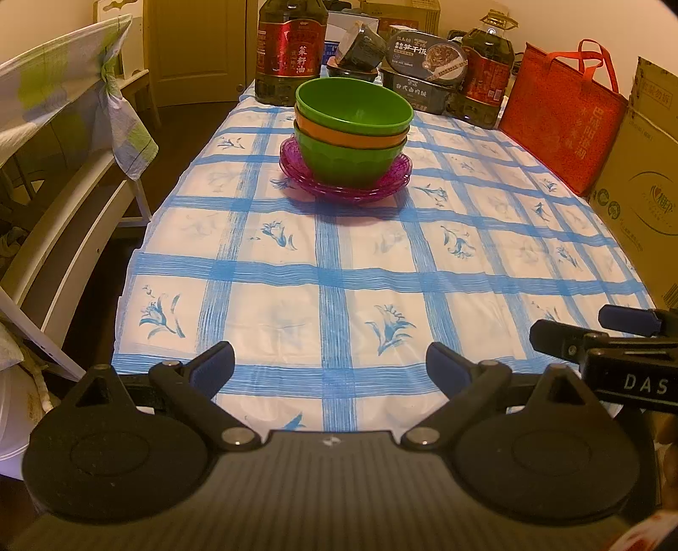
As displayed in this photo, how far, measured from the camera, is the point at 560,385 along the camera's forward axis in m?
0.072

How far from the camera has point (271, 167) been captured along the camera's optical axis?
46.4 centimetres

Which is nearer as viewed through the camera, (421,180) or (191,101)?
(421,180)

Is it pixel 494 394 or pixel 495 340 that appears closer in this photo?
pixel 494 394

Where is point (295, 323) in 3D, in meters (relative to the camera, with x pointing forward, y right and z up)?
(0.288, -0.032, -0.050)

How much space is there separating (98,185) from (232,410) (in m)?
0.904

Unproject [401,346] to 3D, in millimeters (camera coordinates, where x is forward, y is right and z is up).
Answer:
(282, 66, -72)

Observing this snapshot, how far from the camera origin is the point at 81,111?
632 mm

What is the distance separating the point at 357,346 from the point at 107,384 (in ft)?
0.756

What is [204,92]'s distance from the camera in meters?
1.795

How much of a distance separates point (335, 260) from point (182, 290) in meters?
0.167

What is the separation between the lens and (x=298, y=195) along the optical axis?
16.59 inches

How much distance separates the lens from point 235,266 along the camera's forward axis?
32.5 centimetres

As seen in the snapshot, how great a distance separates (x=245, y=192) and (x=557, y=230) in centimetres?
52.4

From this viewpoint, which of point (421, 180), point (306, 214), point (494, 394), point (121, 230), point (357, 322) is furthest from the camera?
point (121, 230)

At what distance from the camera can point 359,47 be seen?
605 mm

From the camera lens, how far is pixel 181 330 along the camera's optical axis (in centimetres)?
26.7

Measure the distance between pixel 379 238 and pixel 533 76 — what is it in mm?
692

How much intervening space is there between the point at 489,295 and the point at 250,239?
0.938ft

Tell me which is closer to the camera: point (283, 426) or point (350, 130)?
point (283, 426)

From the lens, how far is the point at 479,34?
591mm

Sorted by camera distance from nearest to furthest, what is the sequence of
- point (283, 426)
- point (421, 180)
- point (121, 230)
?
1. point (283, 426)
2. point (421, 180)
3. point (121, 230)

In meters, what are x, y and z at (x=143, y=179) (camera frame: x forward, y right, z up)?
(1.233, -0.862, 0.412)
